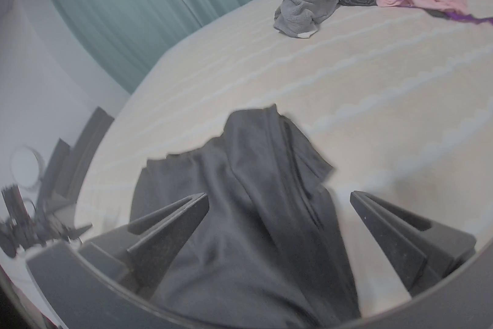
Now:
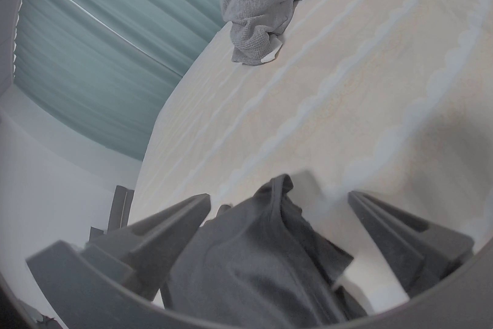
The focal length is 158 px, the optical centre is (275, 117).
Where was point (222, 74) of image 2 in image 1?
[255, 34]
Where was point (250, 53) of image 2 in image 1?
[292, 26]
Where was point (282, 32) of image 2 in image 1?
[319, 22]
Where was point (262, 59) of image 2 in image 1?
[299, 34]
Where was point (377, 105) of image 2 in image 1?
[368, 82]
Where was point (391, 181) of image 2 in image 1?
[364, 118]
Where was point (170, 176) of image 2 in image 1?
[178, 99]
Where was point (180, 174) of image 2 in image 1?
[191, 97]
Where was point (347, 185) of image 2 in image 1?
[337, 115]
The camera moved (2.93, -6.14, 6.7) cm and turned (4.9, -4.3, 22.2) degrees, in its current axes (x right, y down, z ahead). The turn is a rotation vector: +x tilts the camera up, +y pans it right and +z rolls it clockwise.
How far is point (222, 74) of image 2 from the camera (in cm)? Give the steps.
Match in image 1: (255, 34)
Lens distortion: too large to triangulate
Depth ≈ 37.6 cm
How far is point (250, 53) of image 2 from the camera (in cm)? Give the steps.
Match in image 1: (292, 26)
Lens distortion: too large to triangulate
Depth ≈ 23.4 cm
